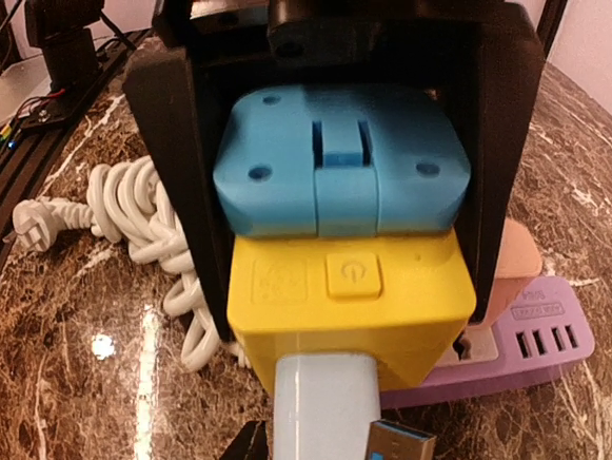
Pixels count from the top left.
Robot self-check: advance 2 centimetres in gripper direction; still short of the purple power strip? True or false? -> true
sideways offset the purple power strip vs gripper
[centimeters] -> right 10.0 centimetres
State whether the black USB connector appears left or right of the gripper. -> right
